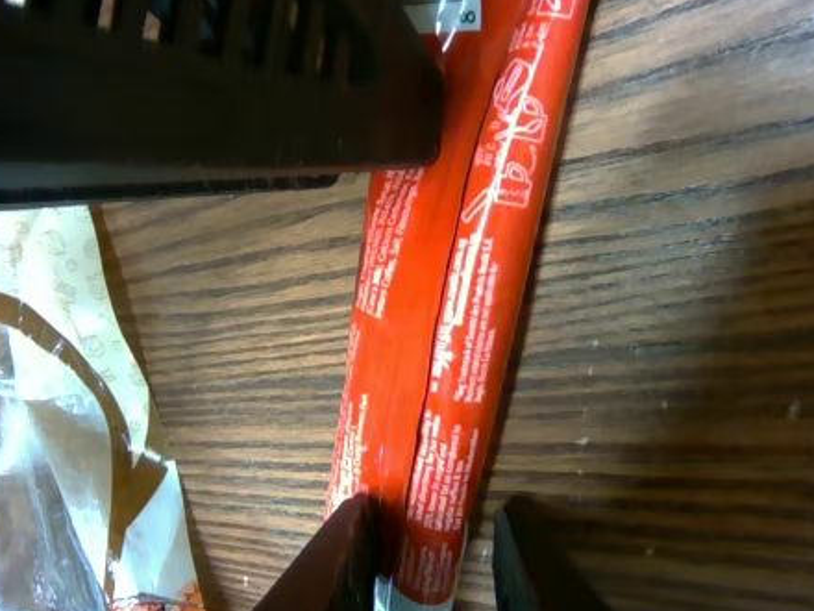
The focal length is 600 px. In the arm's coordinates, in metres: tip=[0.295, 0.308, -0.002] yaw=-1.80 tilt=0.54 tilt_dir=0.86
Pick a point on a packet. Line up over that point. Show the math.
Packet: at (454, 211)
Going straight down, the gripper lands at: (441, 530)
Gap right in the picture ~ 0.002 m
Gap up in the picture ~ 0.050 m
Picture right, in the arm's axes = (cos(yaw), sin(yaw)) = (cos(-1.80), sin(-1.80)) = (-0.227, -0.974)
Picture up, in the arm's axes = (-sin(yaw), cos(yaw)) = (0.974, -0.227)
Move = gap right * picture right + gap up * picture up = 0.002 * (-0.227, -0.974) + 0.050 * (0.974, -0.227) = (0.048, -0.013) m
Target = tip + move = (0.295, 0.308) + (0.048, -0.013) = (0.343, 0.295) m
Length of the move = sqrt(0.048**2 + (-0.013)**2) = 0.050 m
Lined up before the move (within 0.02 m)? 0.050 >= 0.02, so no
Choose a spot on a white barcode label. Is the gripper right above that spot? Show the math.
White barcode label: at (444, 10)
Going straight down, the gripper lands at: (441, 530)
Gap right in the picture ~ -0.003 m
Gap up in the picture ~ 0.078 m
Picture right, in the arm's axes = (cos(yaw), sin(yaw)) = (cos(-1.80), sin(-1.80)) = (-0.227, -0.974)
Picture up, in the arm's axes = (-sin(yaw), cos(yaw)) = (0.974, -0.227)
Move = gap right * picture right + gap up * picture up = -0.003 * (-0.227, -0.974) + 0.078 * (0.974, -0.227) = (0.077, -0.015) m
Target = tip + move = (0.295, 0.308) + (0.077, -0.015) = (0.372, 0.293) m
Length of the move = sqrt(0.077**2 + (-0.015)**2) = 0.078 m
Lined up (within 0.02 m)? 0.078 >= 0.02, so no
